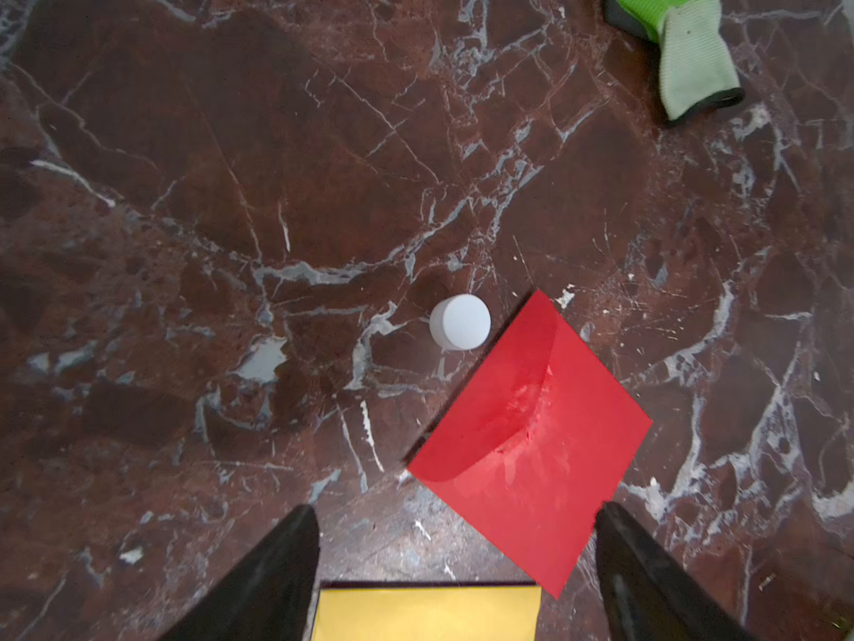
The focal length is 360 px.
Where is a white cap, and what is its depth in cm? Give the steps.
Pixel: (460, 317)
Edges: (460, 295), (460, 349)
Apparent span = 349 − 295 = 54 px
Actual span ≈ 2.3 cm
Depth = focal length × actual span ÷ apparent span = 360 × 2.3 ÷ 54 = 15.3 cm
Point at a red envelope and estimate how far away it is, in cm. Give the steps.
Pixel: (524, 457)
Edges: (481, 532), (603, 365)
Apparent span = √((603 − 481)² + (532 − 365)²) = 207 px
Actual span ≈ 10.8 cm
Depth = focal length × actual span ÷ apparent span = 360 × 10.8 ÷ 207 = 18.8 cm
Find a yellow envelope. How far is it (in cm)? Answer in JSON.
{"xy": [396, 612], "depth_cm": 16.1}
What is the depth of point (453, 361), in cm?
18.2
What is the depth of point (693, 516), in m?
0.230
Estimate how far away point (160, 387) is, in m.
0.139
